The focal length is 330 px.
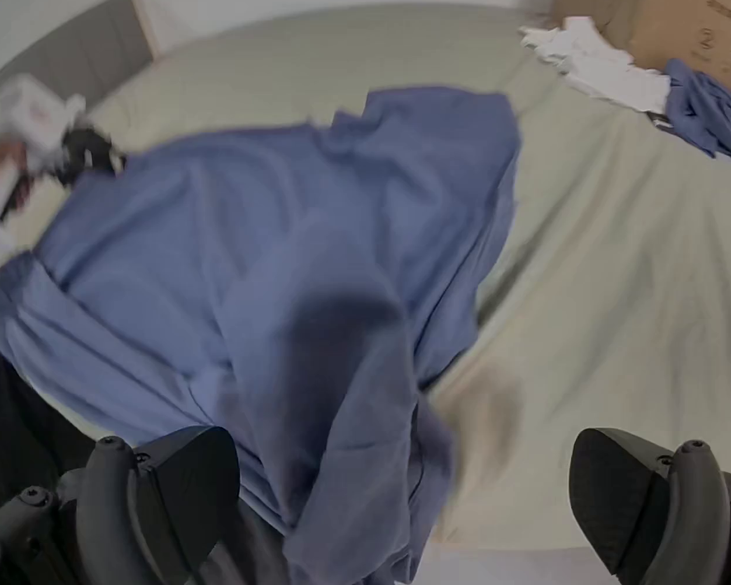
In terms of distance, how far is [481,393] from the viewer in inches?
6.37

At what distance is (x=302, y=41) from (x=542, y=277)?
0.68 metres

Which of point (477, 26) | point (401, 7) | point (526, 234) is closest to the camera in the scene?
point (526, 234)

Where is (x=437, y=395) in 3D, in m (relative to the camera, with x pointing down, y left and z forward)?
(0.054, -0.037, 0.166)

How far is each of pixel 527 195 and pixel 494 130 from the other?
4.25 inches

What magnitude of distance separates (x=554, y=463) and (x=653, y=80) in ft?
1.70

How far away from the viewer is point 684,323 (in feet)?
0.51

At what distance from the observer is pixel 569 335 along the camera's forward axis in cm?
17.0

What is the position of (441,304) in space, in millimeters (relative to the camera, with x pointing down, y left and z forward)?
(7, -44, 188)

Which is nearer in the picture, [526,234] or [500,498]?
[500,498]

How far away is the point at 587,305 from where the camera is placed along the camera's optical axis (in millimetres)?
178

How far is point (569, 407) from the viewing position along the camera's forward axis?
0.487ft

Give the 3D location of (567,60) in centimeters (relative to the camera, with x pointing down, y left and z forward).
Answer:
(-36.4, -30.5, 36.4)

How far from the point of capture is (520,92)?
33.2cm

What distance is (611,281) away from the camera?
18.4 cm

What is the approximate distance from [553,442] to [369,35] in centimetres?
70.9

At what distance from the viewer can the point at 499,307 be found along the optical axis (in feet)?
0.62

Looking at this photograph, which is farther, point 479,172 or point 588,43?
point 588,43

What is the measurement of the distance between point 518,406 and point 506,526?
6.4cm

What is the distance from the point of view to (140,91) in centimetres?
63.3

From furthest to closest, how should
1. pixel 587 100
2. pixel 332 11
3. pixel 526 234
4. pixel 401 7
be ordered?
pixel 332 11, pixel 401 7, pixel 587 100, pixel 526 234

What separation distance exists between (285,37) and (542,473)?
88.1 centimetres
